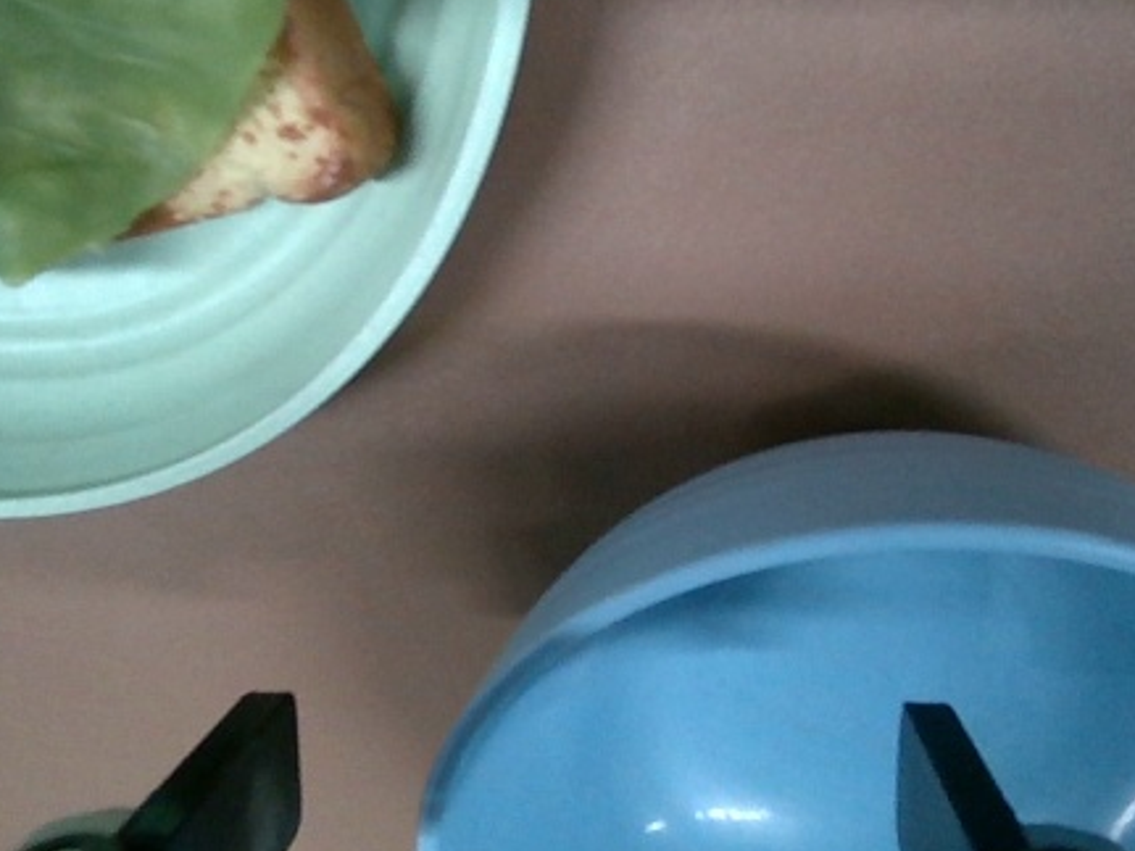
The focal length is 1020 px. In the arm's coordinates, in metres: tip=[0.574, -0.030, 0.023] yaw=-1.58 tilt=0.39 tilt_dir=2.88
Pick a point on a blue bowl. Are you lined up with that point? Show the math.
Blue bowl: pixel (659, 812)
Spot straight below the gripper: (605, 727)
Offset right in the image ~ 0.008 m
Offset up in the image ~ -0.022 m
Image right, in the arm's axes = (cos(yaw), sin(yaw)) = (cos(-1.58), sin(-1.58)) = (-0.009, -1.000)
Image up, in the arm's axes = (-sin(yaw), cos(yaw)) = (1.000, -0.009)
Move = offset right * image right + offset up * image up = 0.008 * (-0.009, -1.000) + (-0.022) * (1.000, -0.009) = (-0.022, -0.008) m
Target = tip + move = (0.574, -0.030) + (-0.022, -0.008) = (0.552, -0.038) m
Length of the move = sqrt((-0.022)**2 + (-0.008)**2) = 0.023 m
Lined up (within 0.02 m)? 0.023 >= 0.02, so no
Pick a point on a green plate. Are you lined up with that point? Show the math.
Green plate: pixel (104, 383)
Spot straight below the gripper: (605, 727)
Offset right in the image ~ -0.079 m
Offset up in the image ~ 0.056 m
Image right, in the arm's axes = (cos(yaw), sin(yaw)) = (cos(-1.58), sin(-1.58)) = (-0.009, -1.000)
Image up, in the arm's axes = (-sin(yaw), cos(yaw)) = (1.000, -0.009)
Move = offset right * image right + offset up * image up = -0.079 * (-0.009, -1.000) + 0.056 * (1.000, -0.009) = (0.057, 0.078) m
Target = tip + move = (0.574, -0.030) + (0.057, 0.078) = (0.631, 0.048) m
Length of the move = sqrt(0.057**2 + 0.078**2) = 0.097 m
Lined up (within 0.02 m)? 0.097 >= 0.02, so no
